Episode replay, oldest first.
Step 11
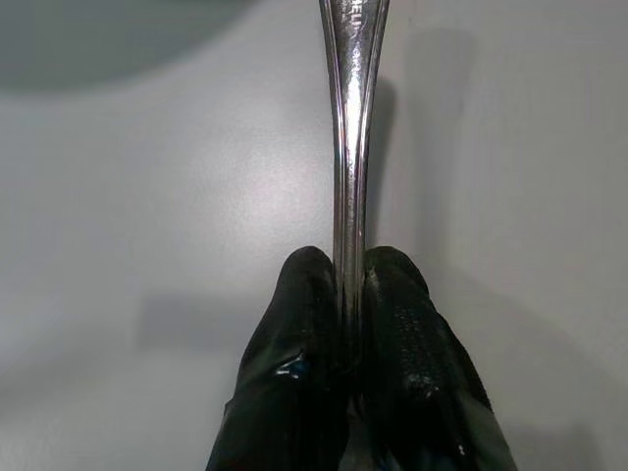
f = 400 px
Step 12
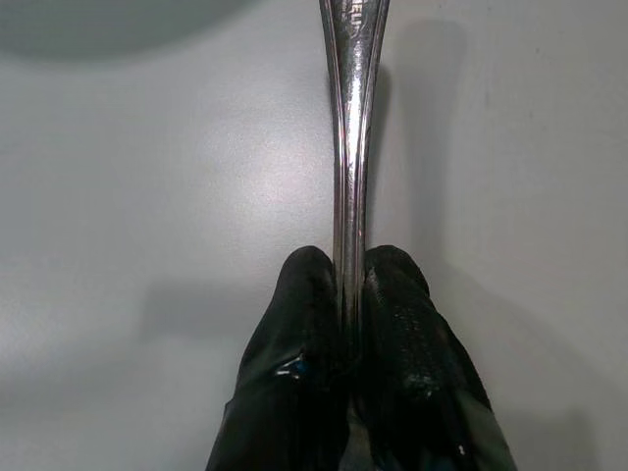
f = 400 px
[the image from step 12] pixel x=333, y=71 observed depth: 93 mm
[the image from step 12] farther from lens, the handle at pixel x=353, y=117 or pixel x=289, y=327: the handle at pixel x=353, y=117
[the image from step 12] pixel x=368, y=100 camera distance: 94 mm
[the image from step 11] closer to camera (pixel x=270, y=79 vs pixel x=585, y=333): pixel x=585, y=333
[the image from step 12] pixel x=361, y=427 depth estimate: 76 mm
